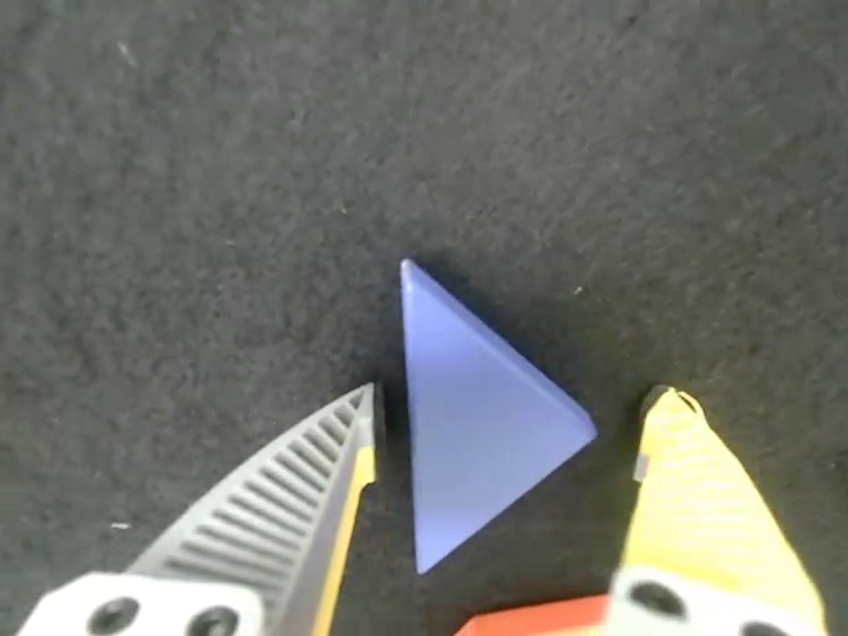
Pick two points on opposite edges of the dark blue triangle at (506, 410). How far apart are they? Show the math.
Physical size ≈ 3.3 cm
Opposite edges: (408, 416), (582, 406)
Apparent size = √((582 - 408)² + (416 - 406)²) = 174 px
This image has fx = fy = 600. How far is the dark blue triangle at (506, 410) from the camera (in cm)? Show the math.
Distance = focal length · physical size / apparent size = 600 · 3.3 / 174 = 11.4 cm
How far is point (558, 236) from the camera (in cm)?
10.0
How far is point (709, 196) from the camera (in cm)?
9.8
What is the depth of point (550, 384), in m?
0.11
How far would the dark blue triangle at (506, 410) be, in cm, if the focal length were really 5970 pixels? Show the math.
Distance = focal length · physical size / apparent size = 5970 · 3.3 / 174 = 113.2 cm
